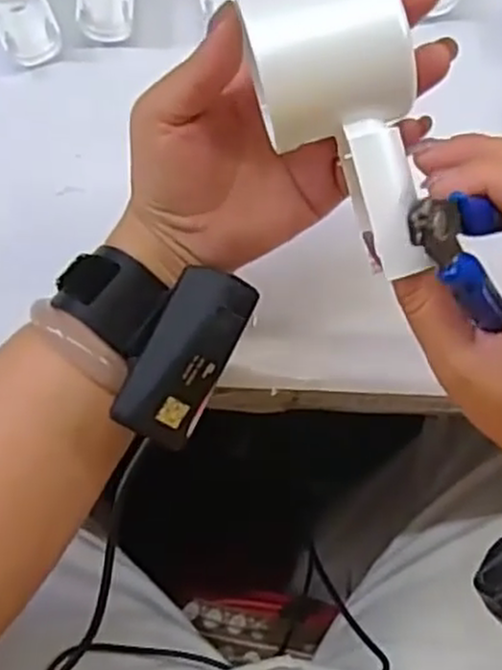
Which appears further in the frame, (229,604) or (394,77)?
(229,604)

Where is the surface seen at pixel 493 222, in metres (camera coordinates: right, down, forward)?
(0.081, -0.038, 0.243)

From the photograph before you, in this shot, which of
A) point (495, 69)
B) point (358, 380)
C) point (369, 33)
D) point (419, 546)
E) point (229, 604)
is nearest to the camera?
point (369, 33)

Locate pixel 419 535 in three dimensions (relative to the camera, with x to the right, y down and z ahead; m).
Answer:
(0.122, 0.143, 0.553)

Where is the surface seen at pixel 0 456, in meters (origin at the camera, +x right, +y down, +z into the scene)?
(-0.097, 0.046, 0.299)

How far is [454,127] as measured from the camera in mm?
435

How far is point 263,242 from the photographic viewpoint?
33.2cm

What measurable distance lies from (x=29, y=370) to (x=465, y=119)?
291mm

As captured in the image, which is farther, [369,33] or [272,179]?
[272,179]

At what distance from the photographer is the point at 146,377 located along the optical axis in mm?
295

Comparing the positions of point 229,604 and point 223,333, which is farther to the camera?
point 229,604

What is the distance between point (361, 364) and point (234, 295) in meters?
0.10

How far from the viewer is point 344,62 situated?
0.798ft

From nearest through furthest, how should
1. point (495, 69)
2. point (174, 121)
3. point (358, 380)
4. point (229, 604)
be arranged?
point (174, 121) → point (358, 380) → point (495, 69) → point (229, 604)

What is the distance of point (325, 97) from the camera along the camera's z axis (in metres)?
0.25

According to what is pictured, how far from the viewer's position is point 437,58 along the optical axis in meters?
0.27

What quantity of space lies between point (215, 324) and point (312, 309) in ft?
0.30

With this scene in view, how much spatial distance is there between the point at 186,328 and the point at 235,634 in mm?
369

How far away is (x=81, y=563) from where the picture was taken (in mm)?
533

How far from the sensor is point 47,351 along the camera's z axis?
0.32m

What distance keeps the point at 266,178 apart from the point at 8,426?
14.7 cm

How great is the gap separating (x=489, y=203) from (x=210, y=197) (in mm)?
126

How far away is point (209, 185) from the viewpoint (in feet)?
1.04
